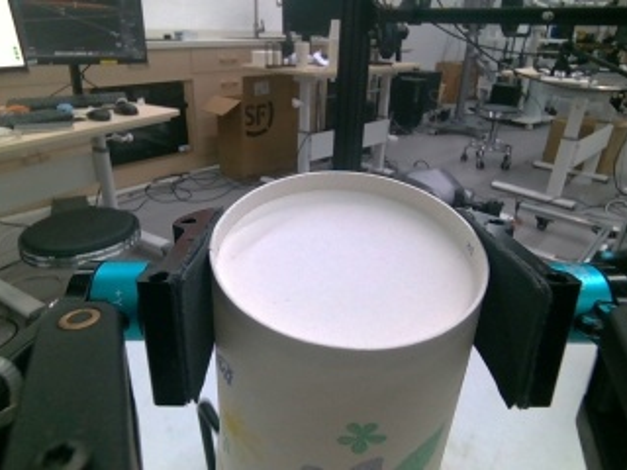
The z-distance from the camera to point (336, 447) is 7.9 centimeters.
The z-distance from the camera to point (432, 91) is 454.6 centimeters.
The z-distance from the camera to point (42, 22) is 147.8 centimeters.
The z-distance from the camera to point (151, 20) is 271.9 centimeters.
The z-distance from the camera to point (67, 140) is 128.4 centimeters.
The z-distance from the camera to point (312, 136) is 234.6 centimeters.
